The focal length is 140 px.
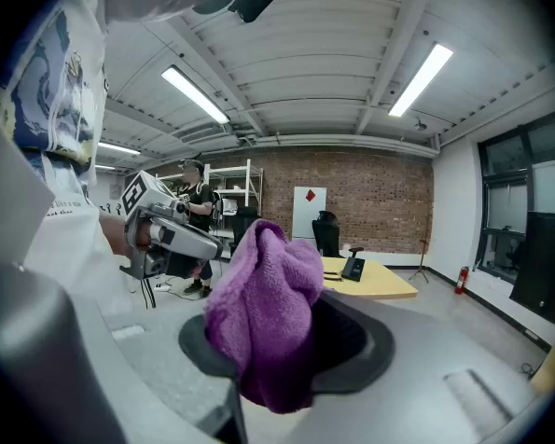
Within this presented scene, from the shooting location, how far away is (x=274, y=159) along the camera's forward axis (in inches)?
110.99

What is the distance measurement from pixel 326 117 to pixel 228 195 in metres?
2.53

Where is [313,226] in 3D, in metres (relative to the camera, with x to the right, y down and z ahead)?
(0.494, 0.057, 1.862)

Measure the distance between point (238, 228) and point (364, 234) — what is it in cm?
230.0

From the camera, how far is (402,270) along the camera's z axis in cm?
214.5

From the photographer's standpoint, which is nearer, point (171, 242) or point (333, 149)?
point (171, 242)

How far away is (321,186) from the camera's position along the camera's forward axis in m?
2.60

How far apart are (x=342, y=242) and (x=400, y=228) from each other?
122.8 cm

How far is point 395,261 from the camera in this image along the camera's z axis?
2245 millimetres

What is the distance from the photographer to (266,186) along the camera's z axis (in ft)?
9.59

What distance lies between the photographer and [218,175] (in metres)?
3.07

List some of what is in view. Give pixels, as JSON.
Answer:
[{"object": "person", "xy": [195, 218]}]

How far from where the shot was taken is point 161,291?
1432 millimetres

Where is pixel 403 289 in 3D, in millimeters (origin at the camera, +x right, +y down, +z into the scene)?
(714, 390, 583)

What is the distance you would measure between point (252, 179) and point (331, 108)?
2040 millimetres

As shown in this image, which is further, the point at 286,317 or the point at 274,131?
the point at 274,131

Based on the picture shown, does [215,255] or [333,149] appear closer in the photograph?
[215,255]

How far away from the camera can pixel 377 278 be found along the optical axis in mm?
748
